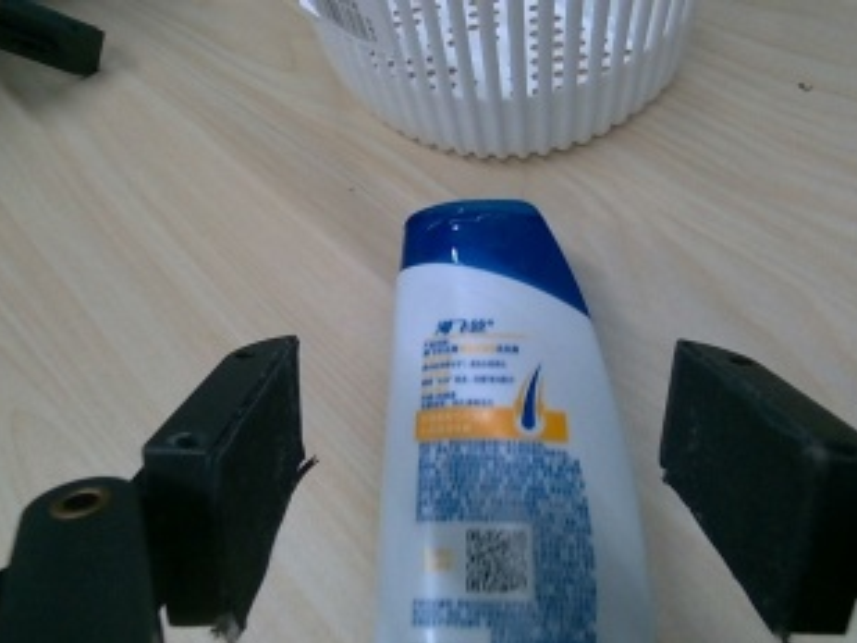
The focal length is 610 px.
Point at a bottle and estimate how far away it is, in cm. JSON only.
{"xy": [503, 458], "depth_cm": 13.3}
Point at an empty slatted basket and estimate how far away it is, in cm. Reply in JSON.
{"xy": [503, 84], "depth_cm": 18.5}
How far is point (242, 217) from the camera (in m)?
0.23
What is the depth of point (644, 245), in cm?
19.3
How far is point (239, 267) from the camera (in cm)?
21.8
